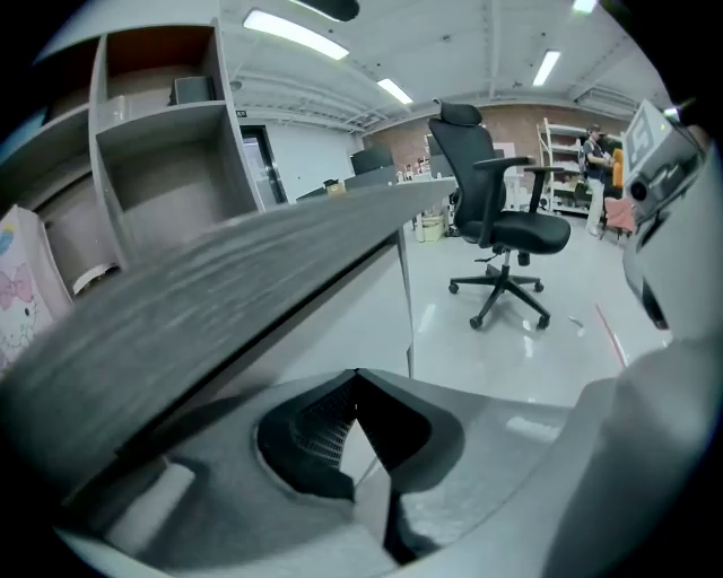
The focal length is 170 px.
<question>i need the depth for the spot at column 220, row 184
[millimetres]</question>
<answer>~296 millimetres.</answer>
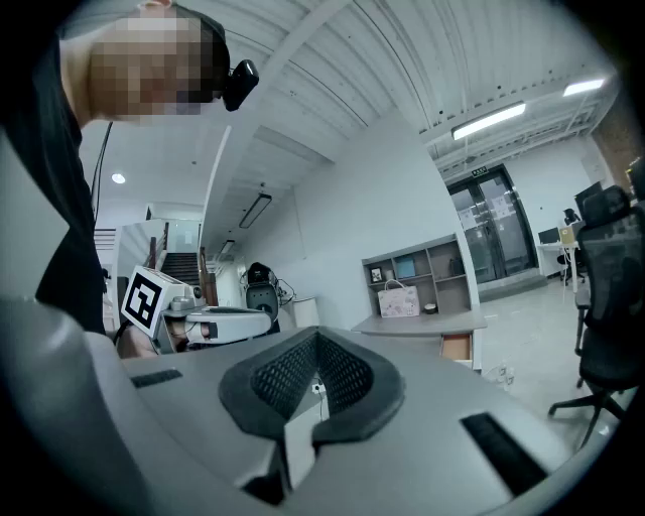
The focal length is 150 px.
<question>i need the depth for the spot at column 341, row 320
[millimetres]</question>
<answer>~1797 millimetres.</answer>
